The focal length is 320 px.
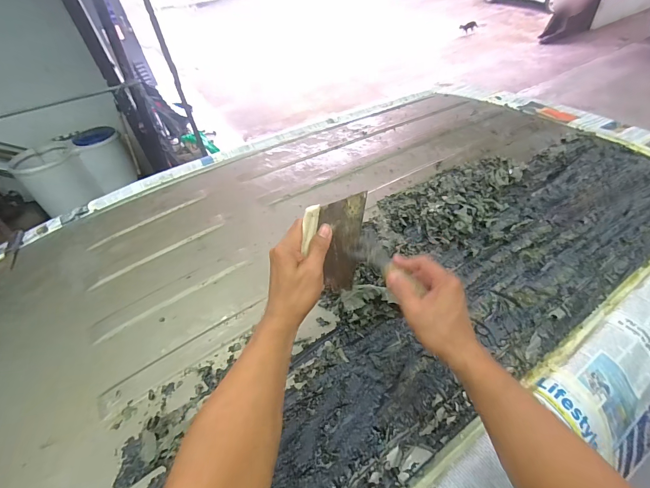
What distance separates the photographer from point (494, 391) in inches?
12.42

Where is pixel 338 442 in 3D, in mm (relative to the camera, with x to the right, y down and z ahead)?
(19, 267, 430)

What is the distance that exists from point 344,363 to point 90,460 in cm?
37.9

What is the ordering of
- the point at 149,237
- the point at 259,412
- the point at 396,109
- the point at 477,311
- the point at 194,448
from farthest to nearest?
the point at 396,109 → the point at 149,237 → the point at 477,311 → the point at 259,412 → the point at 194,448

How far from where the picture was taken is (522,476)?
292mm

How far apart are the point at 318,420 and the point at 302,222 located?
0.915 ft

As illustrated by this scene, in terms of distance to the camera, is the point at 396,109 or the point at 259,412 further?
the point at 396,109

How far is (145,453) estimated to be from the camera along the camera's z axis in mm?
440

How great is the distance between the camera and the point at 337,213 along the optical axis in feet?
1.354

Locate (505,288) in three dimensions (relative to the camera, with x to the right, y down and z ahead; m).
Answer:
(0.322, 0.079, 0.568)

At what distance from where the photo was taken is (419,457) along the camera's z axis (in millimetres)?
412

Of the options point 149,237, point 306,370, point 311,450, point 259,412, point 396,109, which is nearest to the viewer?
point 259,412

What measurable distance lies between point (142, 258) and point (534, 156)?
1007mm

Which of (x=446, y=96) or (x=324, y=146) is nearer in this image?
(x=324, y=146)

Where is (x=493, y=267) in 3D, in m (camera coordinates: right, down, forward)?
(0.318, 0.045, 0.601)

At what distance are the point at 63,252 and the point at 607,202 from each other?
128.3cm

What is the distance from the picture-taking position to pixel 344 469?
408mm

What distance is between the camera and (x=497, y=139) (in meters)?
0.934

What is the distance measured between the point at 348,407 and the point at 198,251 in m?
0.452

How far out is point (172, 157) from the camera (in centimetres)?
225.9

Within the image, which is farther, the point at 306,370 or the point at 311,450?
the point at 306,370

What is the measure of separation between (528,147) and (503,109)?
0.938 feet

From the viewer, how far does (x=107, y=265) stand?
725 mm
